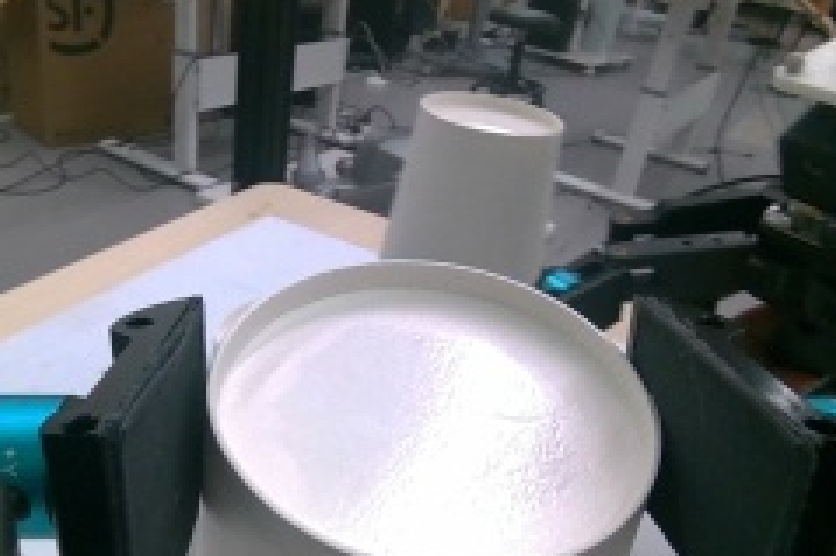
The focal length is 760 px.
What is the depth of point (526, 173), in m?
0.271
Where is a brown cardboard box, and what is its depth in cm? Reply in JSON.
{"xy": [75, 5], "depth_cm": 235.3}
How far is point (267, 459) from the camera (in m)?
0.088
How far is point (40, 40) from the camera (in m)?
2.342
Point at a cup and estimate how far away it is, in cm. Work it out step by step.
Position in the image: (470, 204)
Endpoints: (404, 170), (552, 196)
Apparent span = √((552 − 404)² + (196 − 170)²) = 150 px
Physical span ≈ 5.6 cm
Distance = focal length × physical span ÷ apparent span = 760 × 5.6 ÷ 150 = 28.4 cm
